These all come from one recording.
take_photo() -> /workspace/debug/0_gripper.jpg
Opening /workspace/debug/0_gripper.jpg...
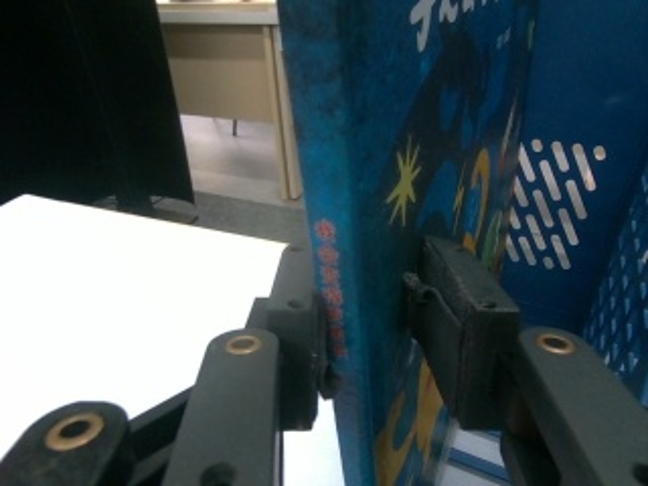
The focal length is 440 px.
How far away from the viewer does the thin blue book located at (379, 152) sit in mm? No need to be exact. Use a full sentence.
The estimated depth of the thin blue book located at (379, 152) from the camera is 66 millimeters.
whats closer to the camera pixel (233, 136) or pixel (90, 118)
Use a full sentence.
Depth-wise, of pixel (233, 136) and pixel (90, 118), the nearer is pixel (90, 118).
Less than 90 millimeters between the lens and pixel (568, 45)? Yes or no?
No
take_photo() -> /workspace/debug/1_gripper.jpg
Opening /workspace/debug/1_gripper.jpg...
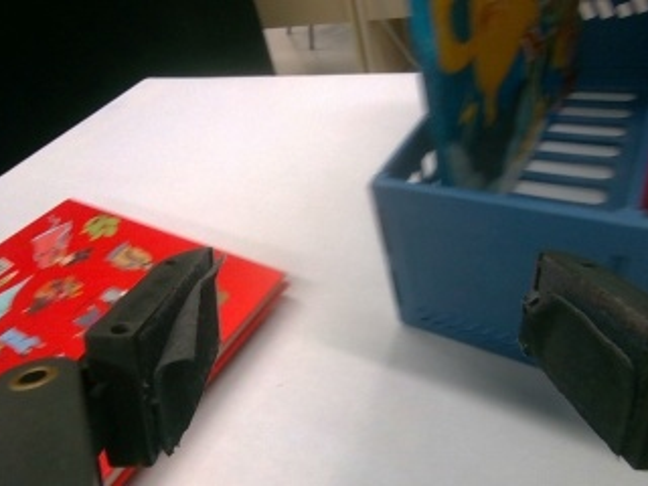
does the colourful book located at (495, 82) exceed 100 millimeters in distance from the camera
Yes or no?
Yes
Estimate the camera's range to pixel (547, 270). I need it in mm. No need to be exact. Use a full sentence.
In this image, the depth of pixel (547, 270) is roughly 88 millimeters.
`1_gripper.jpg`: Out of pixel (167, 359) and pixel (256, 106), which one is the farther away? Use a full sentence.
Depth comparison of pixel (167, 359) and pixel (256, 106): the farther is pixel (256, 106).
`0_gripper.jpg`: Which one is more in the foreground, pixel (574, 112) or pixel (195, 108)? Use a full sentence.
Between pixel (574, 112) and pixel (195, 108), the one more in the foreground is pixel (574, 112).
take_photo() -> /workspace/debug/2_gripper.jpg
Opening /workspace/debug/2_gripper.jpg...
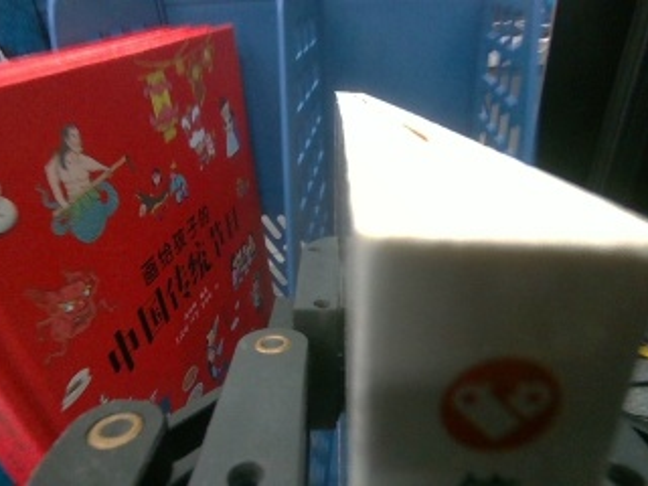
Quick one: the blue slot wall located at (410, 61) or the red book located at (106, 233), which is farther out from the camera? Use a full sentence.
Comparing the blue slot wall located at (410, 61) and the red book located at (106, 233), the more distant object is the blue slot wall.
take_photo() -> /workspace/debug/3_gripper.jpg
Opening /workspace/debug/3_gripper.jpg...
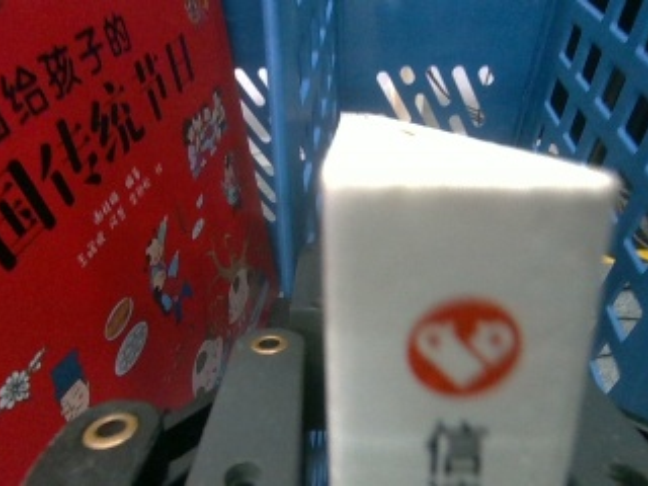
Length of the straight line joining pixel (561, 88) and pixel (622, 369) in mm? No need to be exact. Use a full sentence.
The real-world distance between pixel (561, 88) and pixel (622, 369) is approximately 115 millimeters.
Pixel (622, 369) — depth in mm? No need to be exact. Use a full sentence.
Pixel (622, 369) sits 93 millimeters from the camera.
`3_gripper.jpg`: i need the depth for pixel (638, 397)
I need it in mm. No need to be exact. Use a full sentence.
The z-distance from the camera to pixel (638, 397) is 88 millimeters.
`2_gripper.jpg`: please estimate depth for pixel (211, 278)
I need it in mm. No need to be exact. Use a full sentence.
As far as I can tell, pixel (211, 278) is 228 millimeters from the camera.
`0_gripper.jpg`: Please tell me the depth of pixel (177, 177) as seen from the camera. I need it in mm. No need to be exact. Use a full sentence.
In camera coordinates, pixel (177, 177) has a depth of 1529 millimeters.
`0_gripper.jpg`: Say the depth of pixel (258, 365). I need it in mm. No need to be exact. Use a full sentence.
Pixel (258, 365) sits 62 millimeters from the camera.
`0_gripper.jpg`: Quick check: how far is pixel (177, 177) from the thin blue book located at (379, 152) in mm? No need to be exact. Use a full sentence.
distance from pixel (177, 177) to the thin blue book located at (379, 152) is roughly 1566 millimeters
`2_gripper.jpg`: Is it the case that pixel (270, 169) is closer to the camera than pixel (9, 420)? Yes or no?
No
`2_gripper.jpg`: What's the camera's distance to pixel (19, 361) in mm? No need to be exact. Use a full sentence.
The estimated depth of pixel (19, 361) from the camera is 120 millimeters.
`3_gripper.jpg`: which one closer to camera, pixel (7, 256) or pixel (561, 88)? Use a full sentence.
Between pixel (7, 256) and pixel (561, 88), the one that comes first in depth is pixel (7, 256).
